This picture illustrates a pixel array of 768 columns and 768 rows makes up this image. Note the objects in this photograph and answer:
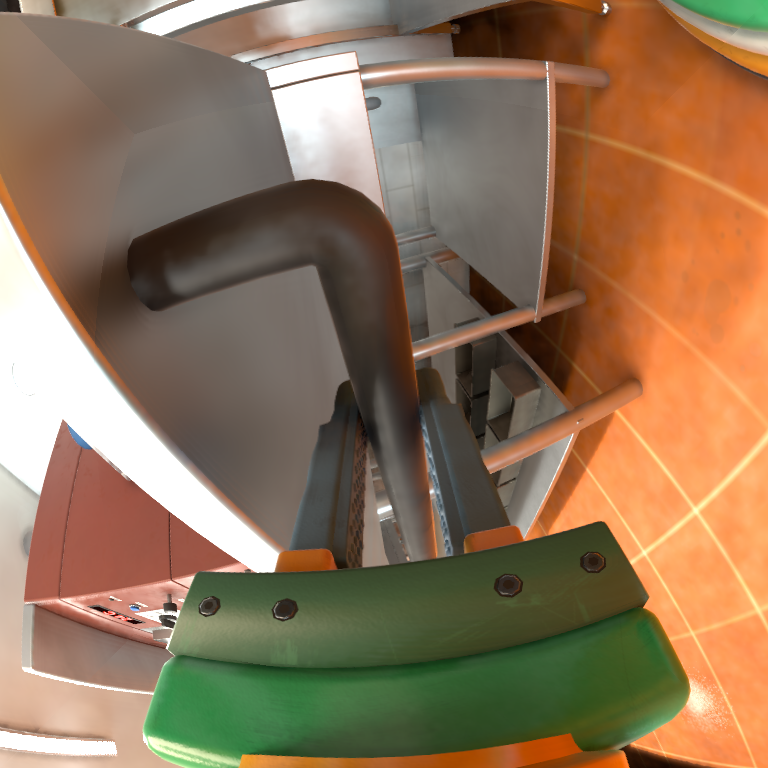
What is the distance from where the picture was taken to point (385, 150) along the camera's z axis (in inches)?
39.72

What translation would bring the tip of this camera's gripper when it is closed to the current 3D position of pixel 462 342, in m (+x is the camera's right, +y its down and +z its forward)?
(0.167, -0.093, 0.616)

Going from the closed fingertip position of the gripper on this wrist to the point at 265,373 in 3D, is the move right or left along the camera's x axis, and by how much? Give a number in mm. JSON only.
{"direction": "left", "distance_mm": 60}

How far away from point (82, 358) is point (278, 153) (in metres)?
0.354

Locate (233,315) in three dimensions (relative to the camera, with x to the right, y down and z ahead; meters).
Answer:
(-0.062, -0.028, 0.143)

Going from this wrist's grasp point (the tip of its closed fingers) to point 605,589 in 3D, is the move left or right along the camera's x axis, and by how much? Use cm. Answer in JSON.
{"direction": "right", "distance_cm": 3.2}

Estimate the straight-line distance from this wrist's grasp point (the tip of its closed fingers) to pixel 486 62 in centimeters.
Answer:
56.7

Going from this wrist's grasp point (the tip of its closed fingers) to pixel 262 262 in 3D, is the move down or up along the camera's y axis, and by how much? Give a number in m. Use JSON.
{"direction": "up", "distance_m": 0.030}

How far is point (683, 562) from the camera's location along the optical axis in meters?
0.655

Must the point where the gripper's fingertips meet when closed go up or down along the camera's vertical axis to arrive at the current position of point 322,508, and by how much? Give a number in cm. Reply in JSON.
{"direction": "down", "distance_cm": 2.9}

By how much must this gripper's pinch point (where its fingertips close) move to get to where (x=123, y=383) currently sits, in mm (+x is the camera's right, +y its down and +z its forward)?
(-59, -3, -102)

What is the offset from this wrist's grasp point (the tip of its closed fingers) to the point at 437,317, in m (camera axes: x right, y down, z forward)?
(0.196, -0.250, 1.183)

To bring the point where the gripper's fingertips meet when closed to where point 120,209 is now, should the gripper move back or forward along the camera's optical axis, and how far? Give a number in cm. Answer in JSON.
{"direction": "back", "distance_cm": 10.0}

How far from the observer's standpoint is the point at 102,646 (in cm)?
63.2

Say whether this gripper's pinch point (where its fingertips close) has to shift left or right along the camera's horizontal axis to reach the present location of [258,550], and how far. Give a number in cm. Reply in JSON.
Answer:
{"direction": "left", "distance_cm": 5.3}

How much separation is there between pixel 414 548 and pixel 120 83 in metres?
0.270

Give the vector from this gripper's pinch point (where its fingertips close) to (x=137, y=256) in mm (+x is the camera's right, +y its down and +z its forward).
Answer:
(-62, -34, -97)

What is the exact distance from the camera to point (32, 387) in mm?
533

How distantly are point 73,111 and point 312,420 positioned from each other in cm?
22.9

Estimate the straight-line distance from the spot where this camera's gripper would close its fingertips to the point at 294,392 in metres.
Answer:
0.079
